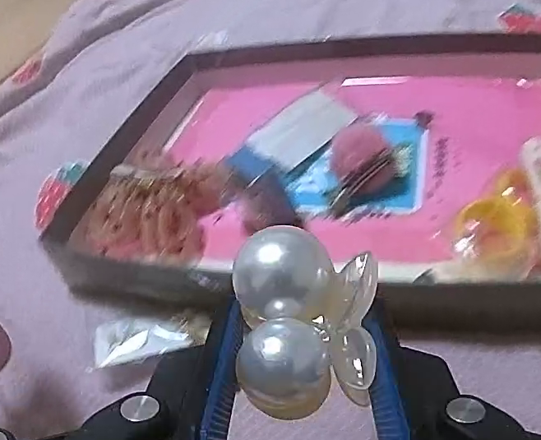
Depth estimate for pixel 146,345, please. Report lengths in meters. Number only. 0.243
Quick one: depth of pixel 390,361? Report lengths in meters. Number only. 0.094
From the camera, how far is pixel 168,288? Report lengths in meters. Number only. 0.252
Is it pixel 476,417 or pixel 534,182 that's closer to the camera? pixel 476,417
From the camera's viewpoint, is pixel 182,294 closer in than pixel 168,427? Return a boolean. False
distance pixel 146,345 and pixel 168,288
Report lengths in meters. Number only. 0.032
If you stretched a string from pixel 534,182 straight to pixel 168,427, how long would it be? Report lengths in meters. Number only. 0.215
Pixel 390,361 and pixel 476,417: distance? Report lengths in meters. Number only. 0.024
